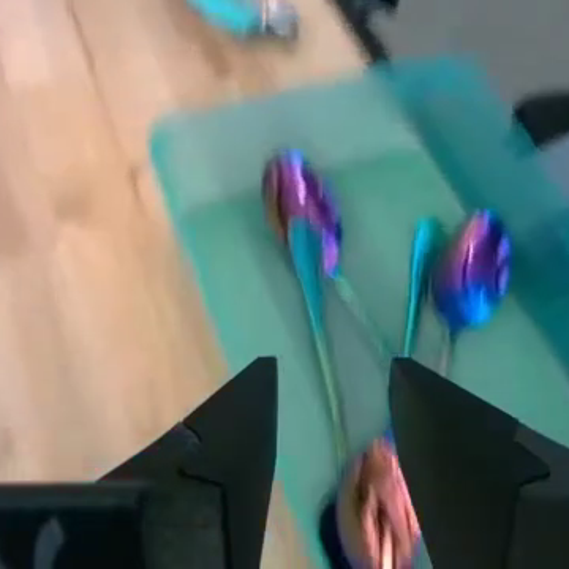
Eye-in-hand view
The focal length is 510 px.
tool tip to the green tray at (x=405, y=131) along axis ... 24.9 cm.
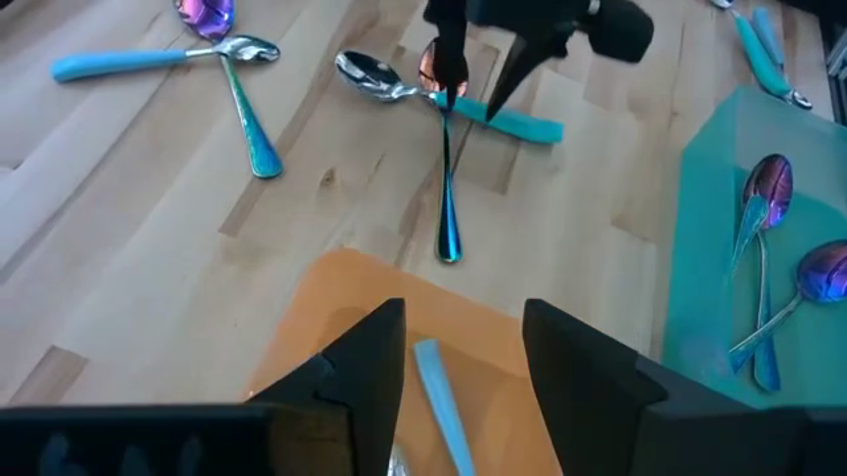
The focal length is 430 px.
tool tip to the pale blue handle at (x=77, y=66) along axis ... 22.8 cm.
